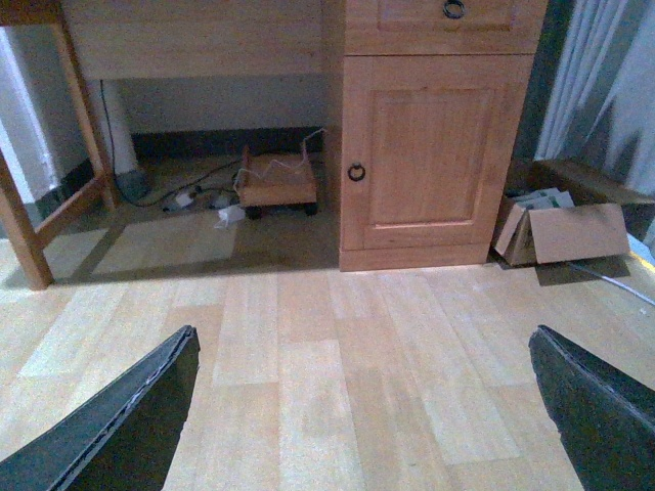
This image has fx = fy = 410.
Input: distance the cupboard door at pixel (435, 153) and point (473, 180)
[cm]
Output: Approx. 12 centimeters.
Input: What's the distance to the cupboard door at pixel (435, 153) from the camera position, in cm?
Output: Approx. 95 centimeters.
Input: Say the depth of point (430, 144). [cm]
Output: Approx. 94 centimeters.
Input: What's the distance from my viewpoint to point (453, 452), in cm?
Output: Approx. 65 centimeters.
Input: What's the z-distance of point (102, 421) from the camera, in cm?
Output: Approx. 7 centimeters.
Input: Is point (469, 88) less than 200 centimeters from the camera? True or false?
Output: True.
